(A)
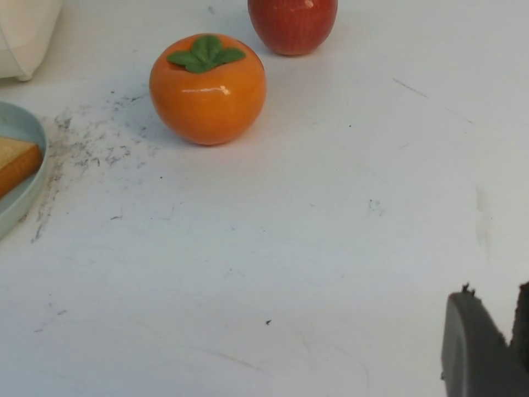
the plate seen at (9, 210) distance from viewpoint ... 12.1 inches
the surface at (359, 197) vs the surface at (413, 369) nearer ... the surface at (413, 369)
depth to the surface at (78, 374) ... 9.5 inches
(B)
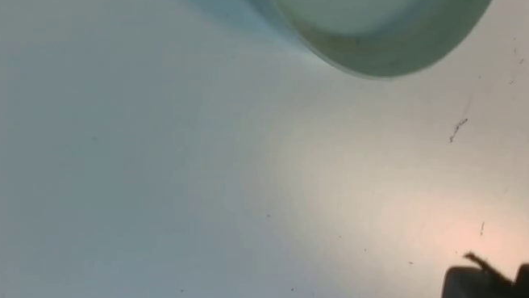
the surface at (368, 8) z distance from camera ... 11.0 inches
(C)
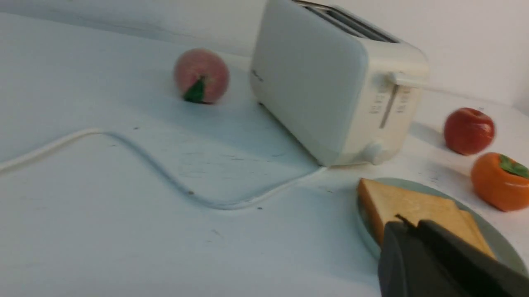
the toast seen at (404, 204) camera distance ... 15.3 inches
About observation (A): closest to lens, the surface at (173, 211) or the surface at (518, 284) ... the surface at (518, 284)
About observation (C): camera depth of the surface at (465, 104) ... 36.2 inches
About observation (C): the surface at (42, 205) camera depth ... 11.7 inches
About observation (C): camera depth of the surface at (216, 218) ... 13.4 inches
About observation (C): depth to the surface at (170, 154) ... 15.9 inches
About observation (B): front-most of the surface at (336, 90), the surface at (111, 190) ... the surface at (111, 190)
